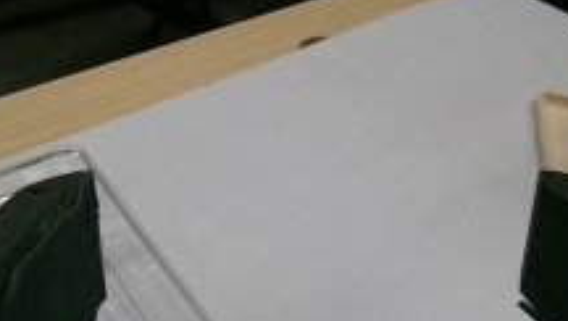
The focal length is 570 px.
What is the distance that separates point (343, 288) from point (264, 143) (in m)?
0.133

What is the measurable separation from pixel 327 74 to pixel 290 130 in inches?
3.30

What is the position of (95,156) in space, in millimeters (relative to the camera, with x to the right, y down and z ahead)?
(-127, -2, 387)

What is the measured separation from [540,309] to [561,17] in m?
0.596

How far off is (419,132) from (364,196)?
89 mm

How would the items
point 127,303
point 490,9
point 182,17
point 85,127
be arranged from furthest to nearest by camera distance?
point 182,17 > point 490,9 > point 85,127 > point 127,303

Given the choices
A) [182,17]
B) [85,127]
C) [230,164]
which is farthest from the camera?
[182,17]

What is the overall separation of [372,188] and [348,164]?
0.089 ft

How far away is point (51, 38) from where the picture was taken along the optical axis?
166.4 cm

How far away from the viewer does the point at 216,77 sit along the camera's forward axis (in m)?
0.507

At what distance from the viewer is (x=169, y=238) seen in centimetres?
33.9

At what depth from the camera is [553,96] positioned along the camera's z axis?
480 millimetres

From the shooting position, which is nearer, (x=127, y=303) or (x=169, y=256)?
(x=127, y=303)

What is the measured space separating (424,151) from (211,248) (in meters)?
0.181

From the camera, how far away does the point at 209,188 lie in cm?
37.4

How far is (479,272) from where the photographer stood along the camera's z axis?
342 mm

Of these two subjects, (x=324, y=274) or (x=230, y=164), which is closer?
(x=324, y=274)

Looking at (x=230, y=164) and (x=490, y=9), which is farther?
(x=490, y=9)

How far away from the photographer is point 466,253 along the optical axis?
35.3 cm

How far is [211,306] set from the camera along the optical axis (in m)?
0.305

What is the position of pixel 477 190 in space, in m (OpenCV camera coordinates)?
(0.134, 0.021, 0.397)

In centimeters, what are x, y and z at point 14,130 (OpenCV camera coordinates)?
(-20.2, -2.2, 42.7)

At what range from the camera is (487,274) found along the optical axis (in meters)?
0.341
